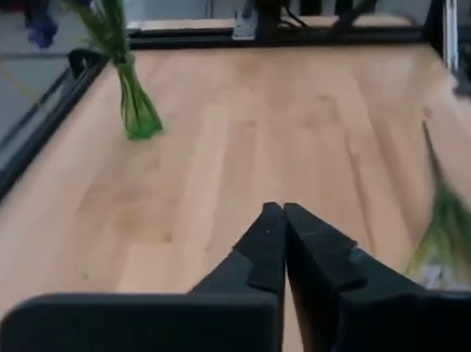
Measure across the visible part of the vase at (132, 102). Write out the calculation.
Actual span ≈ 12.6 cm
Opposite edges: (115, 64), (148, 138)
Span in pixels = √((148 − 115)² + (138 − 64)²) = 81 px
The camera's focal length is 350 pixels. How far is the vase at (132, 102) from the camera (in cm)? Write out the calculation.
Depth = focal length × actual span ÷ span in pixels = 350 × 12.6 ÷ 81 = 54.4 cm
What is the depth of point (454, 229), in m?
0.407
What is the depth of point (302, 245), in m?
0.077
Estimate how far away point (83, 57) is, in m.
0.766
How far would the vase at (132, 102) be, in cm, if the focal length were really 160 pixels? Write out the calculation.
Depth = focal length × actual span ÷ span in pixels = 160 × 12.6 ÷ 81 = 24.9 cm
